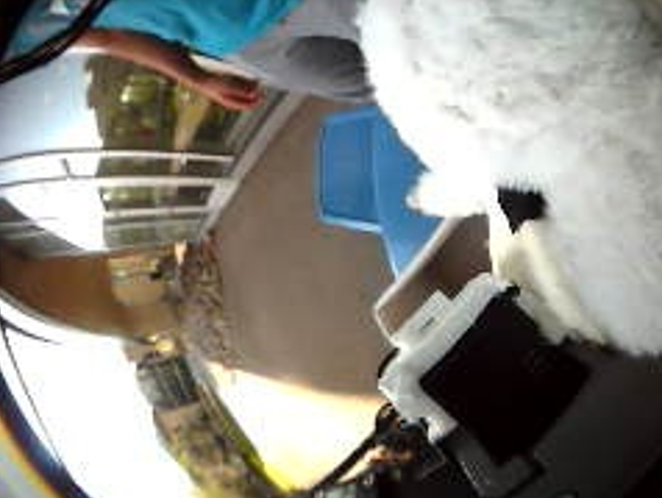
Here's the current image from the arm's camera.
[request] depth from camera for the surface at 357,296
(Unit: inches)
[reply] approximately 60.3 in
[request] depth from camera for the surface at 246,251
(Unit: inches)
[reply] approximately 110.2 in
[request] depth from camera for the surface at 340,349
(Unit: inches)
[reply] approximately 70.3 in
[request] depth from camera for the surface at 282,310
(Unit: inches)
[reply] approximately 92.9 in
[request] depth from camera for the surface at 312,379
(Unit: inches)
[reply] approximately 88.0 in
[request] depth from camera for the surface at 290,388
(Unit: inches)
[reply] approximately 106.2 in
